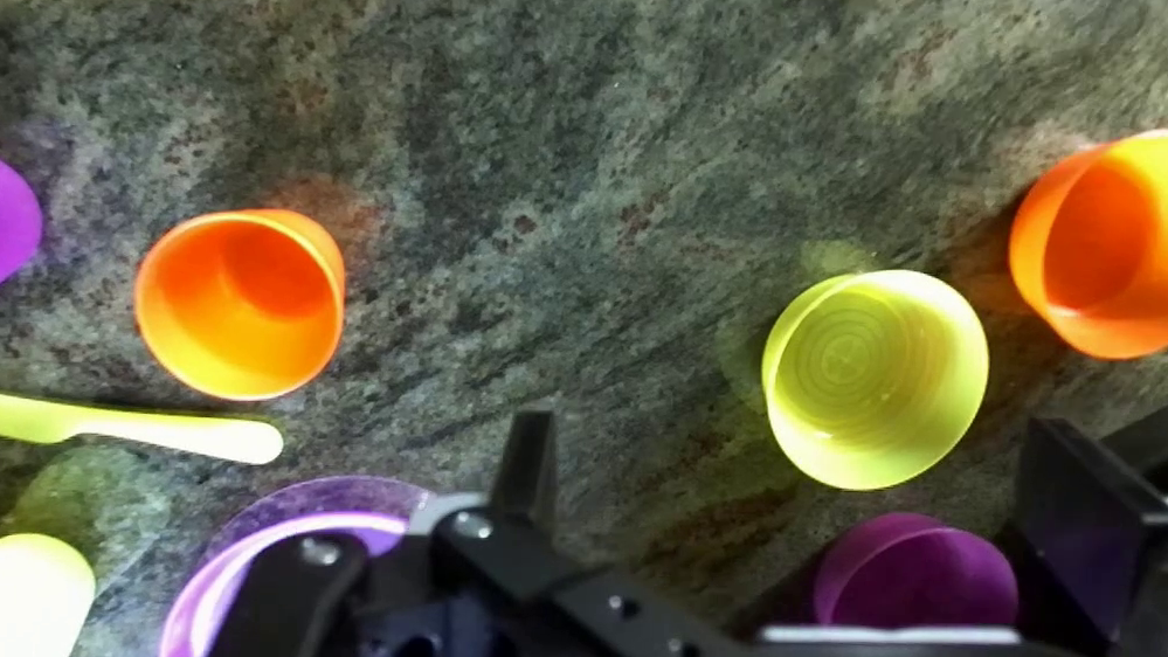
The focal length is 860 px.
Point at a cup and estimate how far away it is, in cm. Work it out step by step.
Position in the image: (877, 350)
Endpoints: (765, 393), (987, 367)
Size in pixels = sqrt((987 - 765)^2 + (393 - 367)^2) = 224 px
Physical size ≈ 11.7 cm
Depth = focal length * physical size / size in pixels = 860 * 11.7 / 224 = 44.9 cm
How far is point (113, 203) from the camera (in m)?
0.40
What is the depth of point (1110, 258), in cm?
49.5
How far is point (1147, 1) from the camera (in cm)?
45.6
